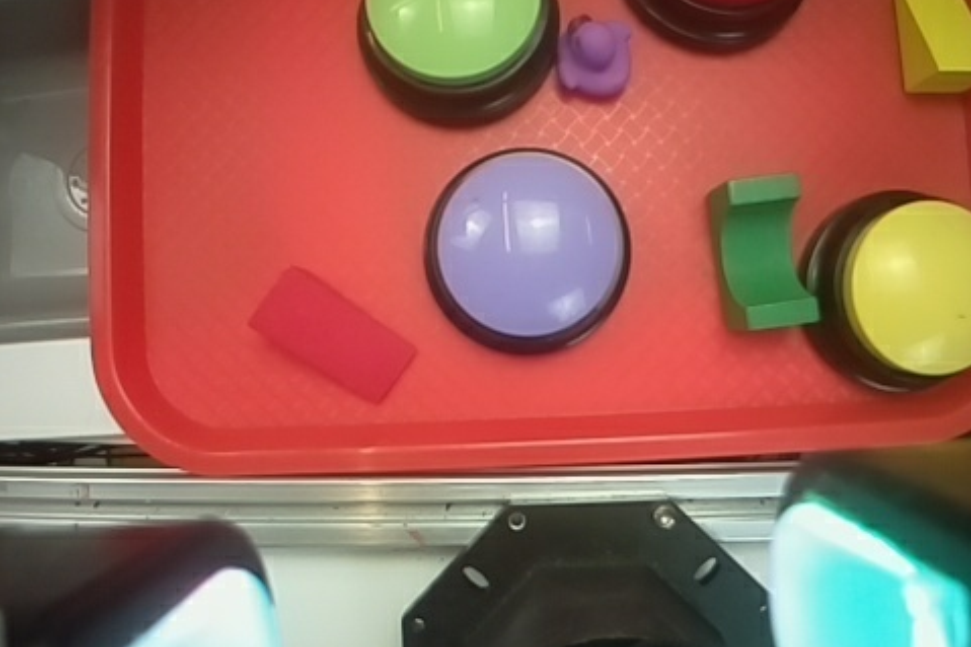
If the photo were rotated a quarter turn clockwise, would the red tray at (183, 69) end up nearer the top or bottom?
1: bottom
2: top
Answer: 2
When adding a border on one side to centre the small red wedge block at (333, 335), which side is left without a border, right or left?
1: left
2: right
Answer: 2
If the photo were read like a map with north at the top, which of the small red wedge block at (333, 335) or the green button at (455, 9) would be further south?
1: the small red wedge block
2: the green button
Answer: 1
